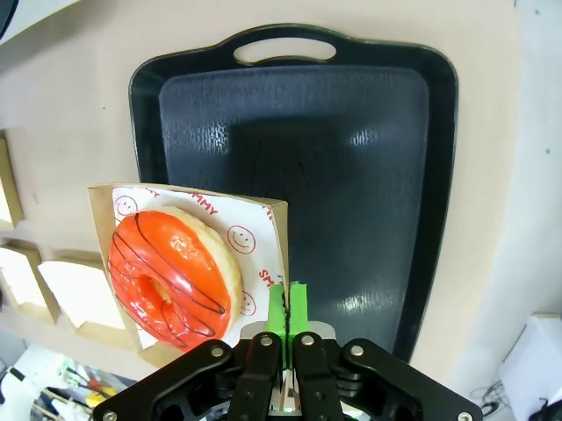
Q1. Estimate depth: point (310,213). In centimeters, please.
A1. 30.6

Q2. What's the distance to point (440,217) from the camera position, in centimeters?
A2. 26.5

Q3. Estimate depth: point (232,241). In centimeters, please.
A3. 16.5

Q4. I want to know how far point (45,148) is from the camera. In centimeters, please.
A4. 32.5

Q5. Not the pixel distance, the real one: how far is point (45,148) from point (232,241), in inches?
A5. 13.3

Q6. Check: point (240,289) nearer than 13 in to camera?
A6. yes

